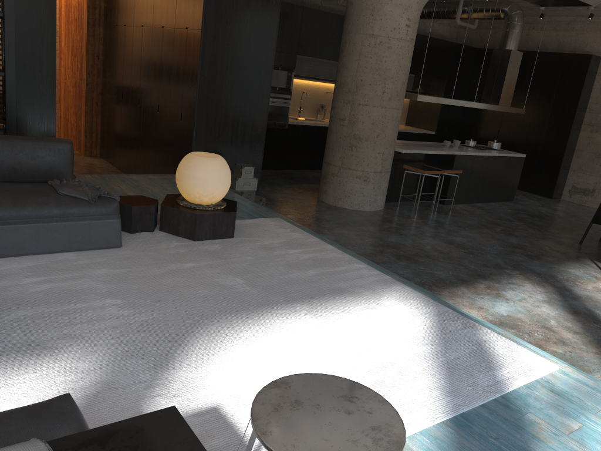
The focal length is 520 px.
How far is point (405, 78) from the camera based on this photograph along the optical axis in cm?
760

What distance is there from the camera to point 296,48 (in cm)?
958

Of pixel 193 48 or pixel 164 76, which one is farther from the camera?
pixel 164 76

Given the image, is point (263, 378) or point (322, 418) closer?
point (322, 418)

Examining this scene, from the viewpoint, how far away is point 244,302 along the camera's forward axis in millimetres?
3235

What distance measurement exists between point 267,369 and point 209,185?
2.03 m

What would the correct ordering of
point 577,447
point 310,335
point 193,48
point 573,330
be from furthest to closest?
point 193,48
point 573,330
point 310,335
point 577,447

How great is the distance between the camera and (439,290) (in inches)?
204

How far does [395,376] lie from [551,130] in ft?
33.7

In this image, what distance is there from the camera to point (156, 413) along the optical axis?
5.08ft

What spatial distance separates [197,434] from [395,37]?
6467mm

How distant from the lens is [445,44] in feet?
38.8

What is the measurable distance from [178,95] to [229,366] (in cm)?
457

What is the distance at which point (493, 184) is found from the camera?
980 cm

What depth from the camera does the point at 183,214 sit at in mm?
4180

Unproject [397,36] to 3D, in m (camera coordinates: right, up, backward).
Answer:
(1.35, 2.63, -7.26)

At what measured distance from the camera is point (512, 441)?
2288mm

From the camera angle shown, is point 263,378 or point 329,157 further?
point 329,157

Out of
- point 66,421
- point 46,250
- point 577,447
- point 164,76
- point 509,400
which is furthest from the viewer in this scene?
point 164,76

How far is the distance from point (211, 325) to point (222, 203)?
1747mm

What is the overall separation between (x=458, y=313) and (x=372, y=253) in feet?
8.17

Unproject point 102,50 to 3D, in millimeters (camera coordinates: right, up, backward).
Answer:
(-3283, 2894, -8625)

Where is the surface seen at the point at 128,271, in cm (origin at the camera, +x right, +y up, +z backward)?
(-114, -31, -345)
